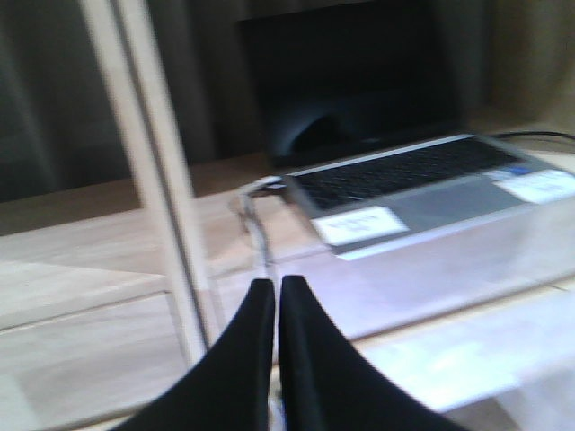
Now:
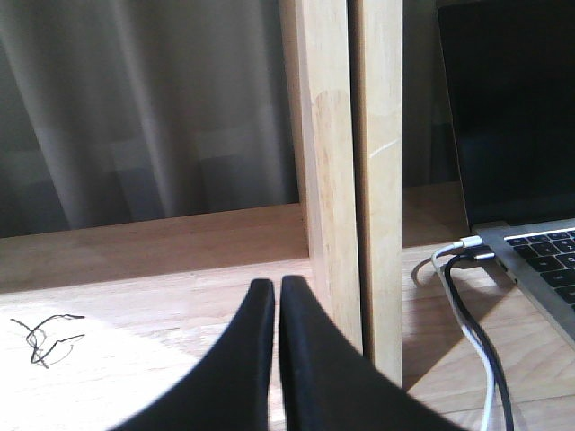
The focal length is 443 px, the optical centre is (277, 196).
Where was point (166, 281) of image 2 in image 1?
[50, 230]
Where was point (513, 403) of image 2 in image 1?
[269, 255]
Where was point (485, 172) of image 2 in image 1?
[280, 135]
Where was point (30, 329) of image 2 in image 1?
out of view
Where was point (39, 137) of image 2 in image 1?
out of view
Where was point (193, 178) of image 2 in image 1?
[74, 162]
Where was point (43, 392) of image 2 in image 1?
out of view
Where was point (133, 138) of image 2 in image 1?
[17, 131]
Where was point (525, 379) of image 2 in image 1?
[279, 243]
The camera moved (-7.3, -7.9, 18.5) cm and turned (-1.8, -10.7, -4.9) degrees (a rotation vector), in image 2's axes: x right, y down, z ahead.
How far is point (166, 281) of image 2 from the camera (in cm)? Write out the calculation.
In image 1: (50, 230)
Lens distortion: small
Corrected for the turn = (50, 230) rotated by (1.8, 10.7, 4.9) degrees = (145, 199)
Parallax in y = 199 - 281 = -82 px
Pixels from centre = 199 - 196 = 3 px
Depth = (focal length × move down - pixels from centre × move ahead) / parallax = (443 × (-7.9) - 3 × 18.5) / (-82) = (-3499.7 - 55.5) / (-82) = -3555.2 / (-82) = 43.4 cm
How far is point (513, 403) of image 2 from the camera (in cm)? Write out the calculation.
In image 1: (269, 255)
Lens distortion: small
Corrected for the turn = (269, 255) rotated by (1.8, 10.7, 4.9) degrees = (348, 244)
Parallax in x = 348 - 513 = -165 px
Pixels from centre = 348 - 277 = 71 px
Depth = (focal length × move right - pixels from centre × move ahead) / parallax = (443 × (-7.3) - 71 × 18.5) / (-165) = (-3233.9 - 1313.5) / (-165) = -4547.4 / (-165) = 27.6 cm
